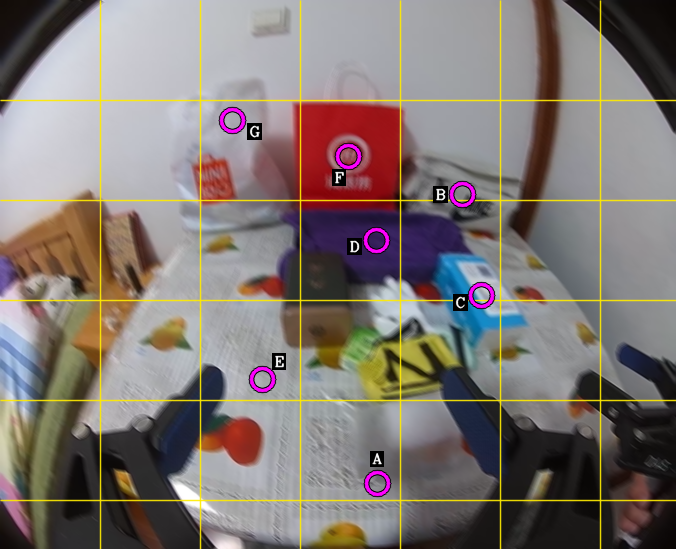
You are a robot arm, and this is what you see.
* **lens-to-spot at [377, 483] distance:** 0.196 m.
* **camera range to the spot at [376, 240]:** 0.515 m.
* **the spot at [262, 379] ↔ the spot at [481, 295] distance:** 0.304 m.
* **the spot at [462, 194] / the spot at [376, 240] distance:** 0.255 m.
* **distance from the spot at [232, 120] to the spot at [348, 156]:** 0.253 m.
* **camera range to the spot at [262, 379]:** 0.281 m.
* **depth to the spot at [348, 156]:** 0.499 m.
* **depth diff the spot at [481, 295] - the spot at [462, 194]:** -0.215 m.
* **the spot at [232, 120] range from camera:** 0.376 m.
